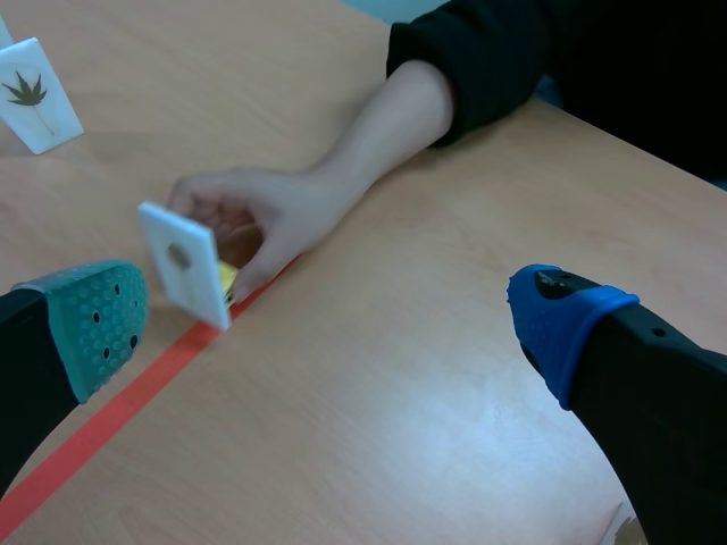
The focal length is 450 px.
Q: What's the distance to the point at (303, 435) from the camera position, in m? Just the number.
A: 0.316
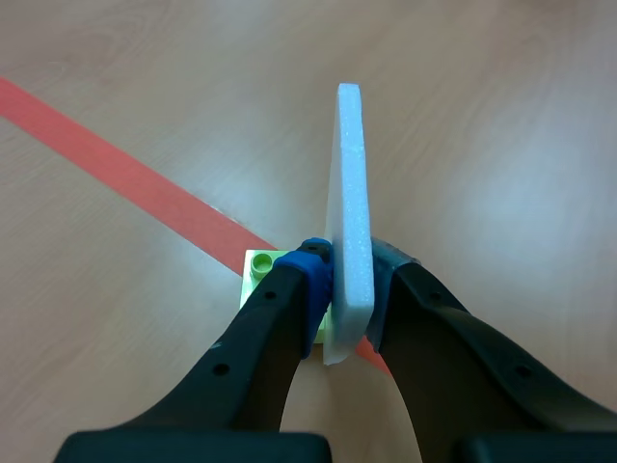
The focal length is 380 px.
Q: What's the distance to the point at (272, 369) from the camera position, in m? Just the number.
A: 0.078
